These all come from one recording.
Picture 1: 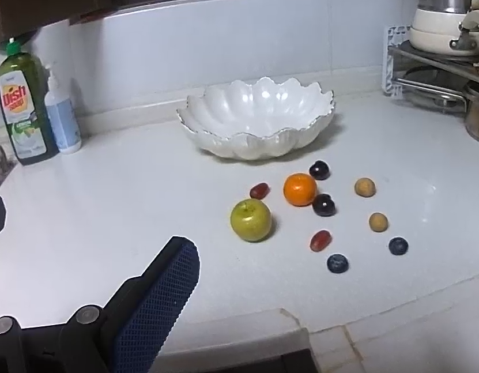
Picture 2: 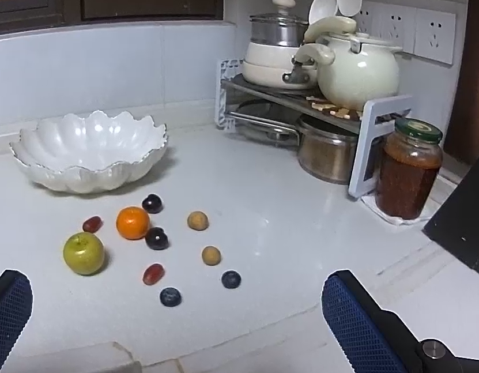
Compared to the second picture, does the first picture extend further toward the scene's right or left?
Left.
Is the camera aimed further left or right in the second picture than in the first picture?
Right.
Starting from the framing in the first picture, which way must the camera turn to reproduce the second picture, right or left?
Right.
